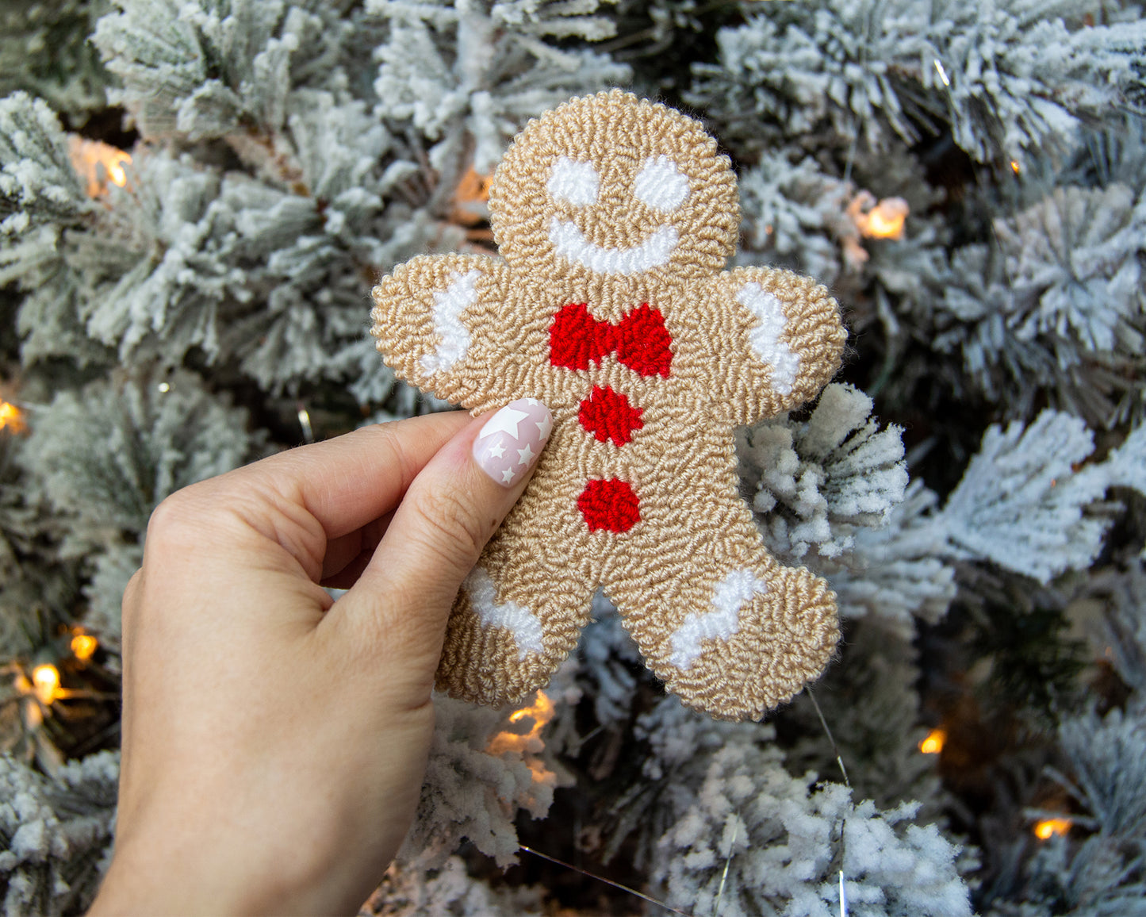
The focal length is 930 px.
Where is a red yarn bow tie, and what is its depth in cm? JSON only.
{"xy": [609, 338], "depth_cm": 20.1}
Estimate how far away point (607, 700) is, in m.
0.247
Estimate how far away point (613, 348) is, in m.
0.201
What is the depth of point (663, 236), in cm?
20.1
